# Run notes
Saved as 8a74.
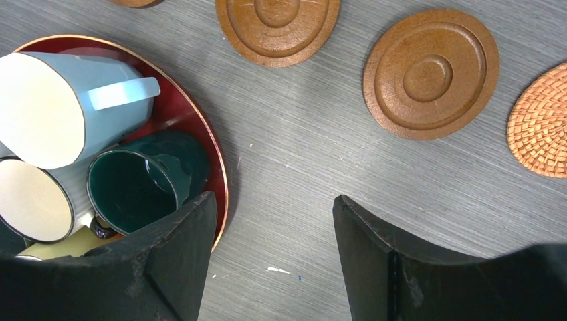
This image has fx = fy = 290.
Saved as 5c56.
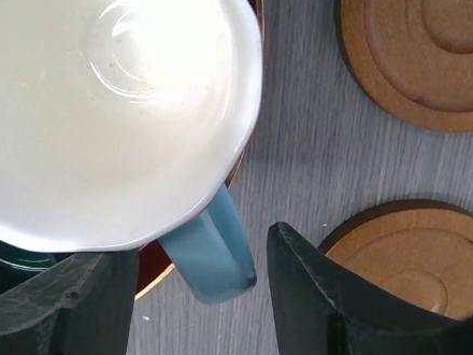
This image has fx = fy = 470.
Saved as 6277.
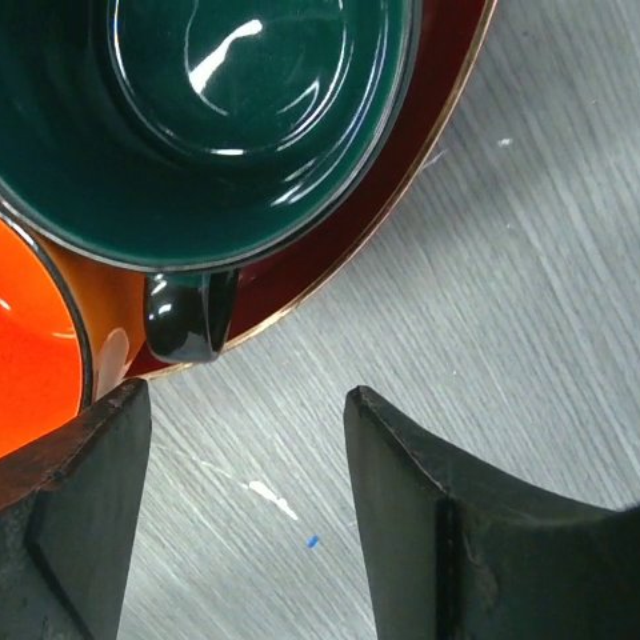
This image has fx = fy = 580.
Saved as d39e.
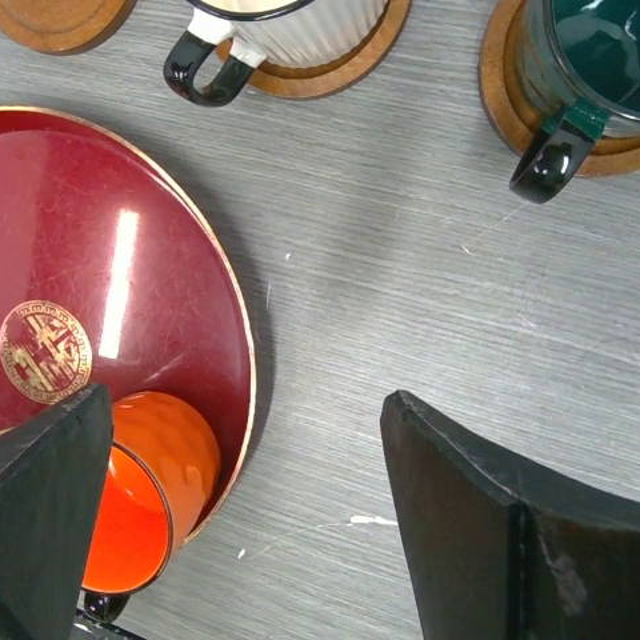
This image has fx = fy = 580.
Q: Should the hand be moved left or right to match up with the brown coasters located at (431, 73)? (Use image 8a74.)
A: From what I can see, right.
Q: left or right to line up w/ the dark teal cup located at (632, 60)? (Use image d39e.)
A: Right!
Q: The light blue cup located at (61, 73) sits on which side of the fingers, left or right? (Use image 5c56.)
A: It's left for the light blue cup located at (61, 73).
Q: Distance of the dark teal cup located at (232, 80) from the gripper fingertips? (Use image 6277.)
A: Around 7.8 cm to the dark teal cup located at (232, 80).
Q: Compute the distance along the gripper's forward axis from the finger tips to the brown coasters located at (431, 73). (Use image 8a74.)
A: 13.9 cm or so.
